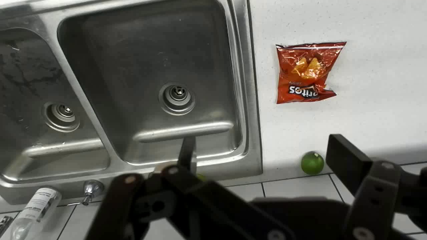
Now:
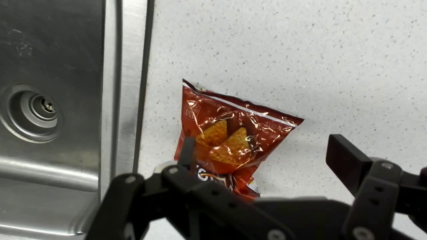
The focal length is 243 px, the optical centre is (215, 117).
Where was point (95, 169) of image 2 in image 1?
[221, 118]
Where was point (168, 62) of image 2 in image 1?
[263, 38]
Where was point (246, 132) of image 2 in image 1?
[316, 59]
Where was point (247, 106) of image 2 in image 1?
[314, 46]
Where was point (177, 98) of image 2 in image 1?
[272, 55]
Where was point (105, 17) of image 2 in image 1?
[228, 28]
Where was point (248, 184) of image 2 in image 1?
[324, 87]
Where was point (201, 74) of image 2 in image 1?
[282, 38]
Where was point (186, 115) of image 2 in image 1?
[283, 62]
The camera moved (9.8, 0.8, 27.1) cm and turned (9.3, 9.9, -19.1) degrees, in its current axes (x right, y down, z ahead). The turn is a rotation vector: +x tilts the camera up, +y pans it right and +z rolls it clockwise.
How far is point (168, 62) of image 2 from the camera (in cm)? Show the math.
Match in image 1: (263, 38)
Lens distortion: small
Without the rotation = (263, 38) rotated by (-9.3, -9.9, 19.1) degrees = (236, 93)
Shift in x = 236 - 168 = 68 px
Pixels from centre = 236 - 215 = 21 px
Depth = (focal length × move right - pixels from centre × move ahead) / shift = (243 × 9.8 - 21 × 27.1) / 68 = (2381.4 - 569.1) / 68 = 1812.3 / 68 = 26.7 cm
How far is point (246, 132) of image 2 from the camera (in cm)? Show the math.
Match in image 1: (316, 59)
Lens distortion: small
Without the rotation = (316, 59) rotated by (-9.3, -9.9, 19.1) degrees = (275, 128)
Shift in x = 275 - 246 = 29 px
Pixels from centre = 275 - 215 = 60 px
Depth = (focal length × move right - pixels from centre × move ahead) / shift = (243 × 9.8 - 60 × 27.1) / 29 = (2381.4 - 1626) / 29 = 755.4 / 29 = 26.0 cm
